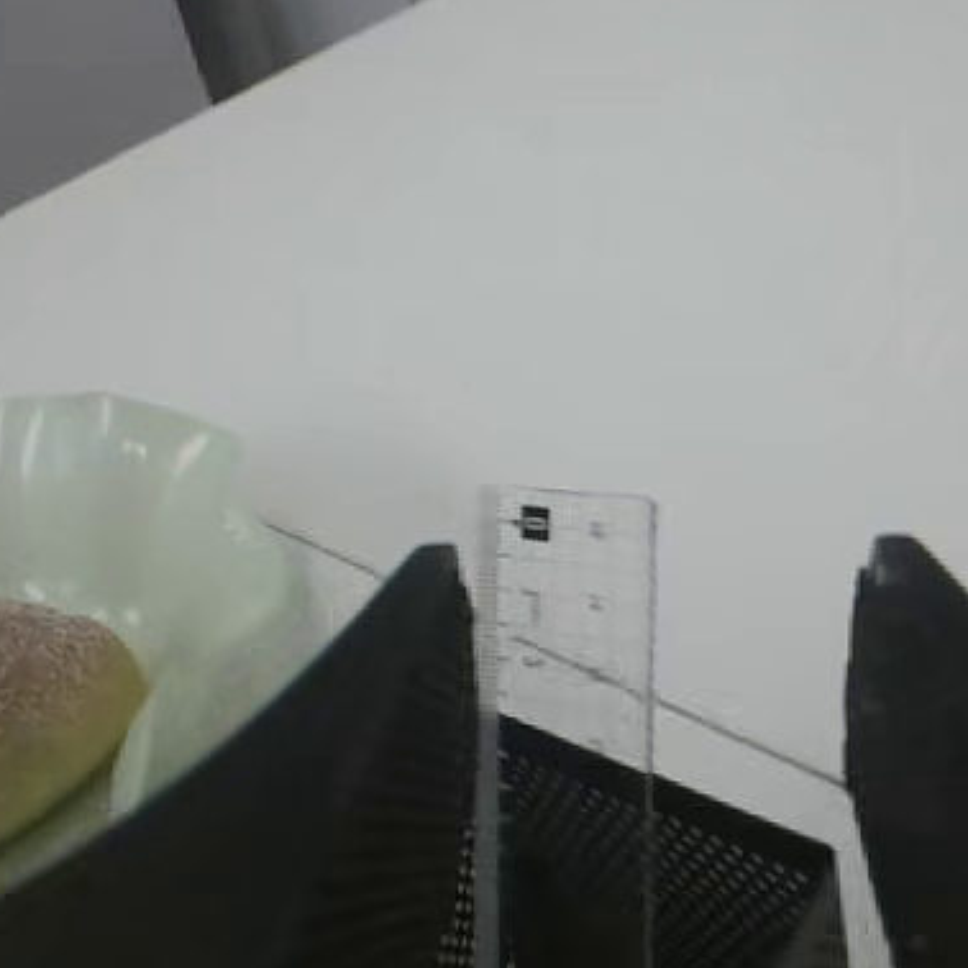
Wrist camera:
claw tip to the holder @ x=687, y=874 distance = 0.08 metres.
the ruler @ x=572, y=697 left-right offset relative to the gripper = 0.01 metres to the left.
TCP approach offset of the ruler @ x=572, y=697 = 0.04 metres.
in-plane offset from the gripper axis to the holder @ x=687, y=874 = 0.01 metres to the right and 0.07 metres down.
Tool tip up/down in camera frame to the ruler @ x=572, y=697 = Down.
